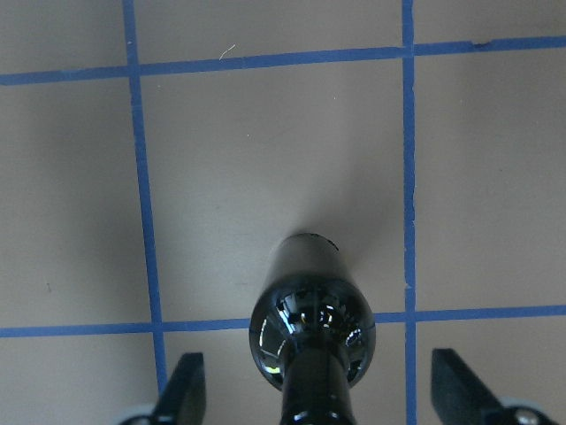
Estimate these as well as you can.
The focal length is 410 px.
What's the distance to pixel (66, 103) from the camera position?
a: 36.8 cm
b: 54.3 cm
a

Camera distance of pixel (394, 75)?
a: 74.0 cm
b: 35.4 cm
b

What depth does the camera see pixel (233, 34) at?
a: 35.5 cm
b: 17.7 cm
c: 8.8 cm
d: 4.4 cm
a

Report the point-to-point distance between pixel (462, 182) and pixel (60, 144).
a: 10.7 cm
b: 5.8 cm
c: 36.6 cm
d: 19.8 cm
c

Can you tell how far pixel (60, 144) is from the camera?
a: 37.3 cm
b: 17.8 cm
a

